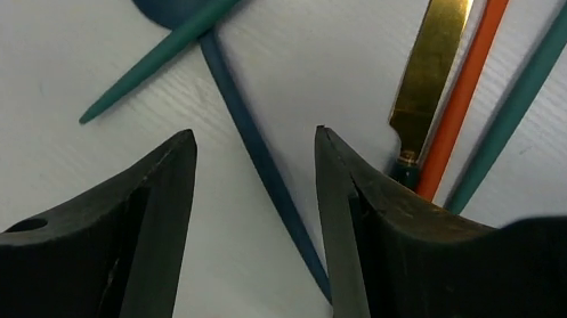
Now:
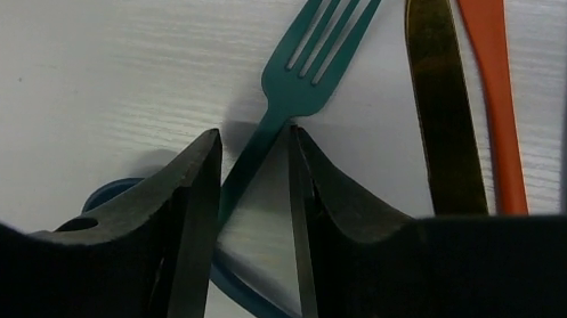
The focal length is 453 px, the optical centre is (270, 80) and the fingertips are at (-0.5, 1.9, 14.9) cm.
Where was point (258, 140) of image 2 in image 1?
out of view
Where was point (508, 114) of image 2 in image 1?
[492, 28]
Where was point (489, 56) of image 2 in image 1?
out of view
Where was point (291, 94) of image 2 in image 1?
out of view
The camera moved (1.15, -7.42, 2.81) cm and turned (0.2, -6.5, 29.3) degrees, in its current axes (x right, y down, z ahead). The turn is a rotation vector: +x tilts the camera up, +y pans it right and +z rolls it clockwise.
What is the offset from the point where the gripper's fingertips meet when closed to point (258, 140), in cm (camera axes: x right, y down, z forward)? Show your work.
Same point in image 1: out of view, so can't triangulate
Depth by eye: about 15.3 cm
Right of the camera = (x - centre x) * depth / focal length = (258 - 270) * 15.3 / 453 = -0.4 cm
Down from the camera = (y - centre y) * depth / focal length = (140 - 80) * 15.3 / 453 = 2.0 cm
From the fingertips = (right, down, depth) - fingertips = (-0.4, 2.0, 15.3) - (-0.5, 1.9, 14.9) = (0.1, 0.1, 0.4) cm
Between the fingers? yes
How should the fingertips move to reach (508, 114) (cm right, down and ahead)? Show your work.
Same point in image 1: (492, 28)
Lens distortion: small
With the camera's turn undone = (492, 28) rotated by (-0.2, 6.5, -29.3) degrees = (499, -95)
Parallax in y = -95 - 114 = -209 px
Pixels from centre = -95 - 80 = -175 px
Depth = (focal length * move down - pixels from centre * move ahead) / parallax = (453 * (-7.42) - (-175) * 2.81) / (-209) = (-3361.26 - (-491.75)) / (-209) = -2869.51 / (-209) = 13.7 cm
Right of the camera = (x - centre x) * depth / focal length = (508 - 270) * 13.7 / 453 = 7.2 cm
Down from the camera = (y - centre y) * depth / focal length = (114 - 80) * 13.7 / 453 = 1.0 cm
From the fingertips = (right, down, depth) - fingertips = (7.2, 1.0, 13.7) - (-0.5, 1.9, 14.9) = (7.7, -0.9, -1.2) cm
Between the fingers? no
